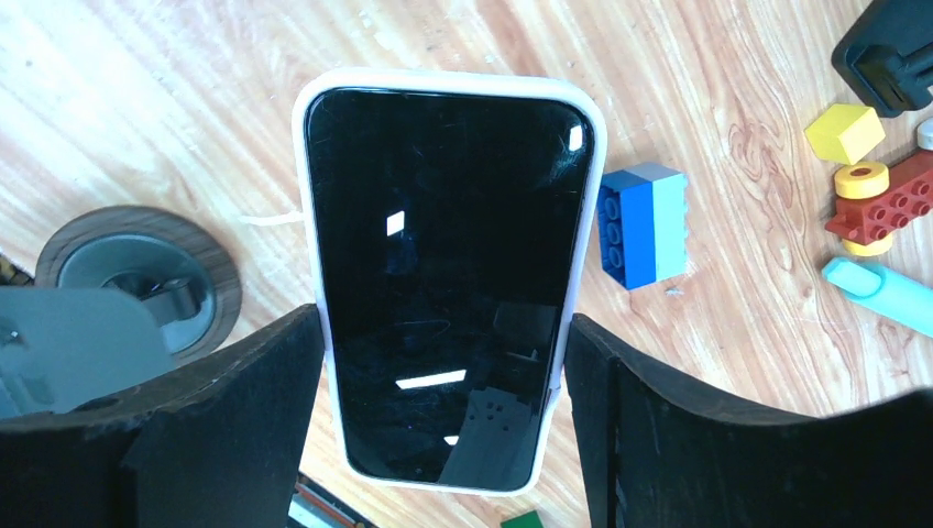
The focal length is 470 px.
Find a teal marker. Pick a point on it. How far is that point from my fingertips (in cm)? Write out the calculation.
Where the fingertips would meet: pixel (442, 318), depth ~ 14.9 cm
Teal marker: pixel (880, 295), depth ~ 33.7 cm
Forward = object depth - fingertip depth = 33.7 - 14.9 = 18.8 cm
Right of the fingertips ~ 30.8 cm
Down from the fingertips ~ 0.7 cm
Total distance = sqrt(forward**2 + right**2 + down**2) = sqrt(18.8**2 + 30.8**2 + 0.7**2) = 36.1 cm
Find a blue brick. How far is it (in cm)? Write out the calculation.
Position in the image: (641, 226)
Edge pixels: (623, 170), (628, 288)
Apparent span = sqrt((628 - 623)**2 + (288 - 170)**2) = 118 px
Physical span ~ 6.9 cm
Depth = focal length * physical span / apparent span = 470 * 6.9 / 118 = 27.5 cm
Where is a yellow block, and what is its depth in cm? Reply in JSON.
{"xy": [845, 132], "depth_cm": 28.0}
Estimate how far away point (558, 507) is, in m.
0.392
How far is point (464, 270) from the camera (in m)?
0.129
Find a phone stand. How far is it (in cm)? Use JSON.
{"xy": [132, 275], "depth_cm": 23.3}
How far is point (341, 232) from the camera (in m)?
0.127
